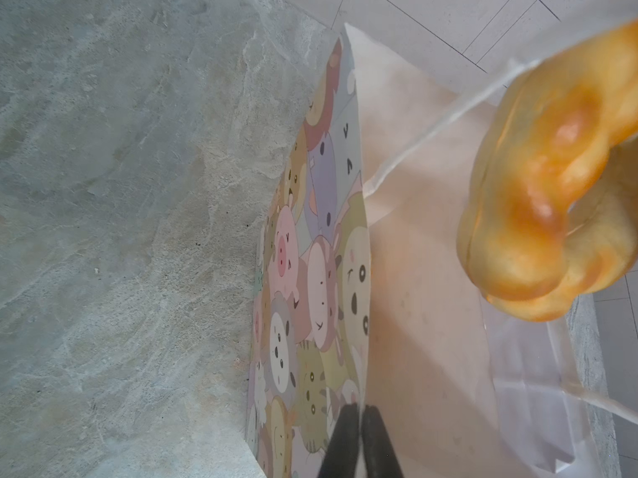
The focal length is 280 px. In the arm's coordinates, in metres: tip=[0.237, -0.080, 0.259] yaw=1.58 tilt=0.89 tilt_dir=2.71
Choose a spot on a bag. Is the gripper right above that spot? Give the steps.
Bag: at (314, 250)
Where the gripper would land: (314, 399)
Offset right in the picture ≈ -0.005 m
Offset up in the picture ≈ 0.062 m
Picture right, in the arm's axes = (cos(yaw), sin(yaw)) = (cos(1.58), sin(1.58)) = (-0.009, 1.000)
Picture up, in the arm's axes = (-sin(yaw), cos(yaw)) = (-1.000, -0.009)
Move = offset right × picture right + offset up × picture up = -0.005 × (-0.009, 1.000) + 0.062 × (-1.000, -0.009) = (-0.062, -0.006) m
Target = tip + move = (0.237, -0.080) + (-0.062, -0.006) = (0.175, -0.086) m
Length of the move = √((-0.062)² + (-0.006)²) = 0.062 m
Lined up (within 0.02 m)? 0.062 ≥ 0.02, so no
